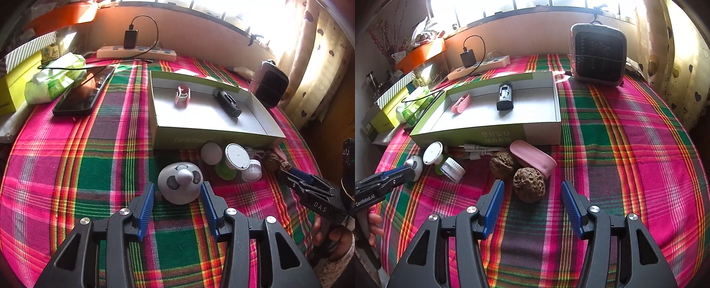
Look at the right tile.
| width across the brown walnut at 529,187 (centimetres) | 3 |
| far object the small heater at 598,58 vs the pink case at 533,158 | small heater |
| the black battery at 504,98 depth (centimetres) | 20 |
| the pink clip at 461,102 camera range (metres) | 0.22 |
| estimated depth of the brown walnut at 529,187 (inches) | 4 |
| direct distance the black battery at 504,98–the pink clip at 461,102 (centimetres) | 9 |
